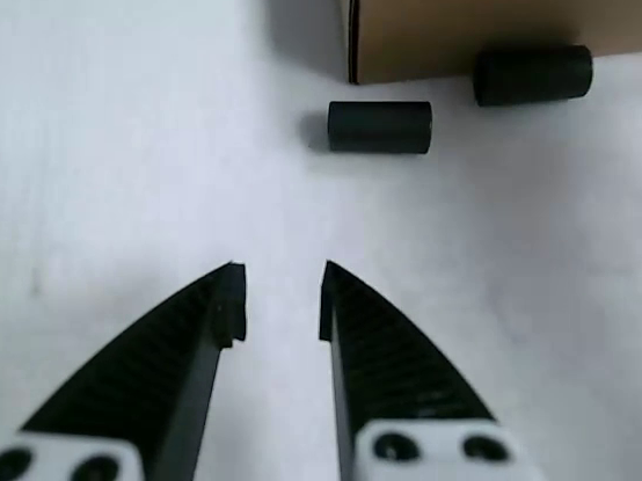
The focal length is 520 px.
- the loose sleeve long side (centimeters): 3.5
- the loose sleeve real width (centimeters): 1.8
